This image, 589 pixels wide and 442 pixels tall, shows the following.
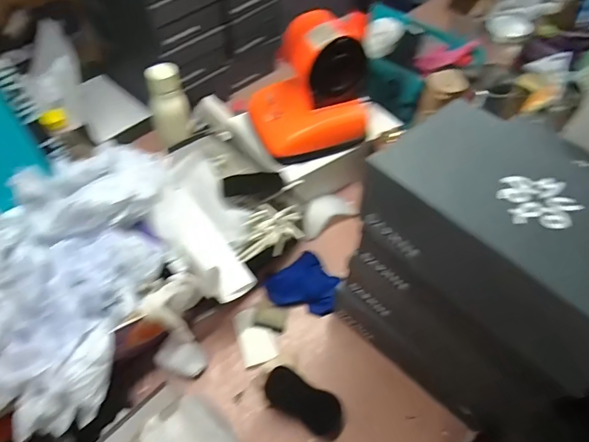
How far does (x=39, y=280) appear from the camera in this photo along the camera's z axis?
0.526 m

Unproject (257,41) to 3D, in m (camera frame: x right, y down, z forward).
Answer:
(-0.090, -0.435, 1.046)

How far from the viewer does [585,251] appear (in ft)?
1.501

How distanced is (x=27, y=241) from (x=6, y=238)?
2.5 cm

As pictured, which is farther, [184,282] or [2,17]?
[2,17]

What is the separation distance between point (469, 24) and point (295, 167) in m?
0.612

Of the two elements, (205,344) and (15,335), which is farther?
(205,344)

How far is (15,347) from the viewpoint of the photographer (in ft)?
1.607

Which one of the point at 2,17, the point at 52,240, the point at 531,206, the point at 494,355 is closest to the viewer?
the point at 531,206

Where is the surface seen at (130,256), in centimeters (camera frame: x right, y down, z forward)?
(-24.3, 5.4, 60.2)

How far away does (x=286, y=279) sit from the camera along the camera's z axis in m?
0.767

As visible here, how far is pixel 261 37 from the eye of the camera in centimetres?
104.7

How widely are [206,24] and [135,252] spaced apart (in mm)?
570

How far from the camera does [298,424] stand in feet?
2.039

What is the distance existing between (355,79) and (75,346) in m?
0.639

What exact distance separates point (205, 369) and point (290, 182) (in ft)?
1.215

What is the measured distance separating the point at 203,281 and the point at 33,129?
344 millimetres

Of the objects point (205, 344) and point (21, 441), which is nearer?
point (21, 441)

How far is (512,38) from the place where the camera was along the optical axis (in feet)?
3.320

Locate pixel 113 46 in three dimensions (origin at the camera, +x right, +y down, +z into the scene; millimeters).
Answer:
(-421, -399, 981)

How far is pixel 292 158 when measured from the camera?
2.631 feet

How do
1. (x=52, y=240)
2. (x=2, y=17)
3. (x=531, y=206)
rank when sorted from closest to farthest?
(x=531, y=206) < (x=52, y=240) < (x=2, y=17)

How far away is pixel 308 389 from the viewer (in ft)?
2.034
